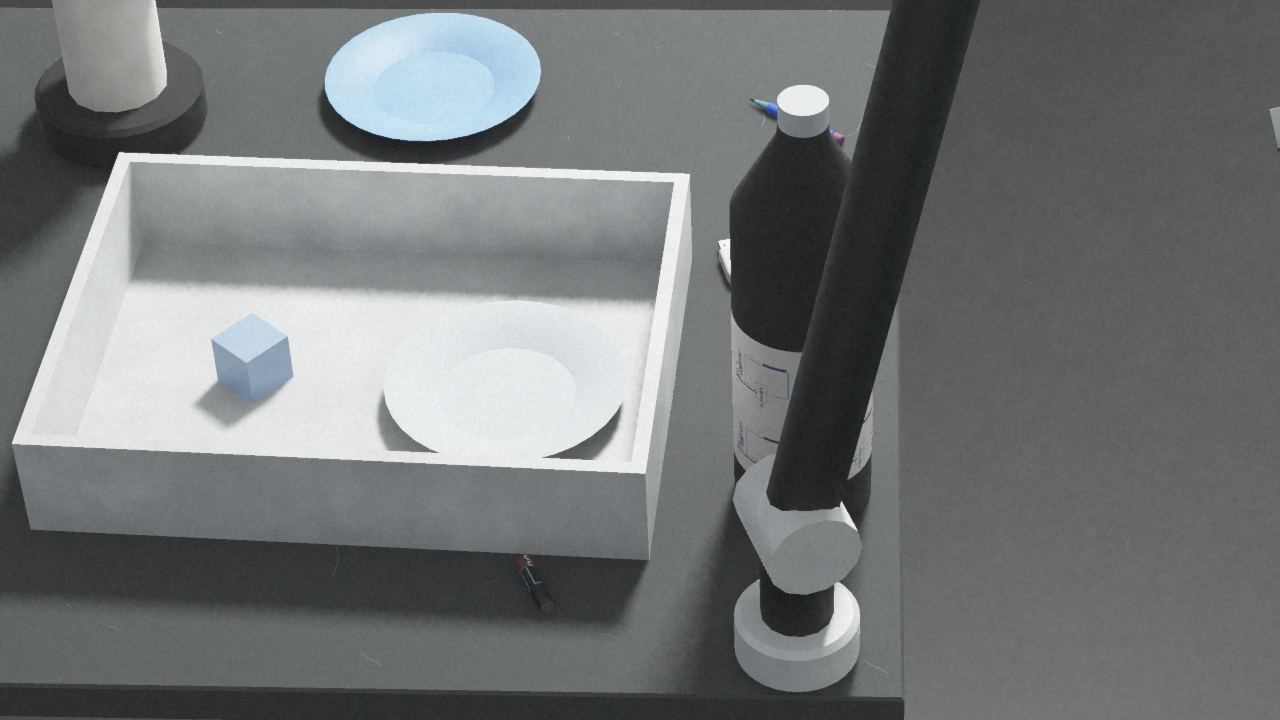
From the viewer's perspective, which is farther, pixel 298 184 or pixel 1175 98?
pixel 1175 98

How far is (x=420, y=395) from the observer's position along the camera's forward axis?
2116 mm

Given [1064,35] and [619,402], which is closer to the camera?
[619,402]

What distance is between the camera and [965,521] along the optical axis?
10.050 feet

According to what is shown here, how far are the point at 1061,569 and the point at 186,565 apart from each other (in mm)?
1206

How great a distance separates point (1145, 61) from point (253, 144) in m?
1.54

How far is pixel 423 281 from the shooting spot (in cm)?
222.1

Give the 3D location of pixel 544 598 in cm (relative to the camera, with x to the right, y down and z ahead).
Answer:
(-5.9, 14.8, 197.4)

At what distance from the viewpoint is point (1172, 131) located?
11.530ft

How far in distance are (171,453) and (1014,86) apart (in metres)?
1.78

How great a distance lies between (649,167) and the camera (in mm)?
2315

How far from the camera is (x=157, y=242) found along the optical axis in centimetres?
226.3

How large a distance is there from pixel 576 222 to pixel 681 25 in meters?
0.29

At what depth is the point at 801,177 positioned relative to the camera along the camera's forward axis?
1.86 meters

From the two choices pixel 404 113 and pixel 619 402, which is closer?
pixel 619 402

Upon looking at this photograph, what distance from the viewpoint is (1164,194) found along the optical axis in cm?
343.1

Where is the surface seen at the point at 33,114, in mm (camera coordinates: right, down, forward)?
(-454, -184, 2388)
